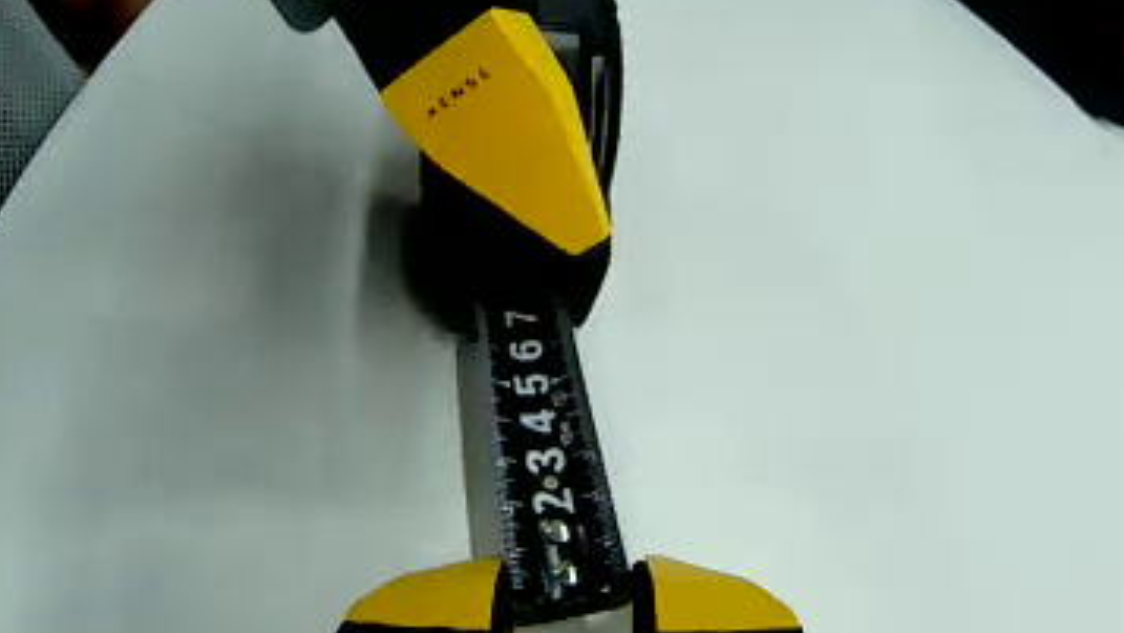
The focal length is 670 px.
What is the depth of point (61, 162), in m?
0.224
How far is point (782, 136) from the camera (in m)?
0.261
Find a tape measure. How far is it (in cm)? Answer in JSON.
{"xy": [555, 514], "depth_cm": 12.1}
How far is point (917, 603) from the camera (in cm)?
12.9
